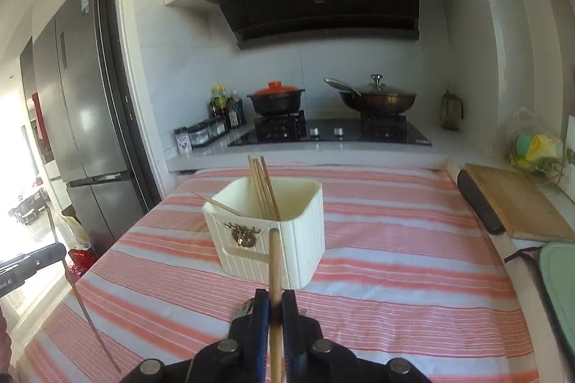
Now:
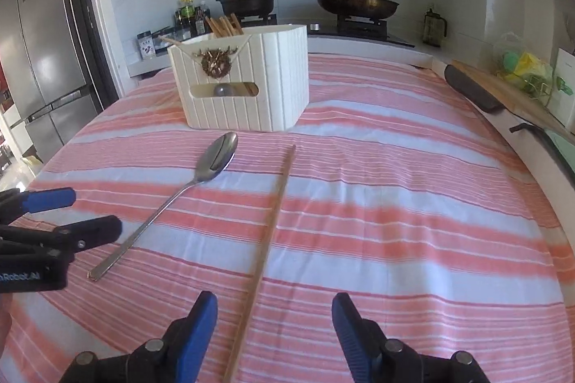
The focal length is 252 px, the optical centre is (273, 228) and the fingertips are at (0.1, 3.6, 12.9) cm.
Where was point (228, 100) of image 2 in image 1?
[255, 263]
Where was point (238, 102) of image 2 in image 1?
[263, 265]
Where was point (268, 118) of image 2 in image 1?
[287, 279]
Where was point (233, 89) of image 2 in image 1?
[258, 256]
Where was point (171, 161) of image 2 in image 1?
[207, 308]
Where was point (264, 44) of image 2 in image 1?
[282, 231]
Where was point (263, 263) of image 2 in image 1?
out of view
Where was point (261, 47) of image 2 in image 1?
[280, 233]
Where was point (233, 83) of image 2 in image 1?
[258, 253]
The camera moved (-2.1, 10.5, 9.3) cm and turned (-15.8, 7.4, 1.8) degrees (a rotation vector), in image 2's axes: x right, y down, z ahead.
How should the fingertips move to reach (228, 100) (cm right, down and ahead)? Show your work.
Match in image 1: (255, 263)
Lens distortion: too large to triangulate
Depth ≈ 27.2 cm
Right of the camera ≈ -5.4 cm
Down from the camera ≈ -15.5 cm
From the fingertips = (right, down, depth) - fingertips = (-5.4, -15.5, 27.2) - (0.1, 3.6, 12.9) = (-5.5, -19.1, 14.3) cm
Would the fingertips close on that exact spot? no
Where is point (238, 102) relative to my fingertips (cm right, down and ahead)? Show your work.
Match in image 1: (263, 265)
Lens distortion: too large to triangulate
Depth ≈ 27.0 cm
Right of the camera ≈ -4.1 cm
Down from the camera ≈ -15.0 cm
From the fingertips = (right, down, depth) - fingertips = (-4.1, -15.0, 27.0) - (0.1, 3.6, 12.9) = (-4.2, -18.6, 14.1) cm
Would the fingertips close on that exact spot? no
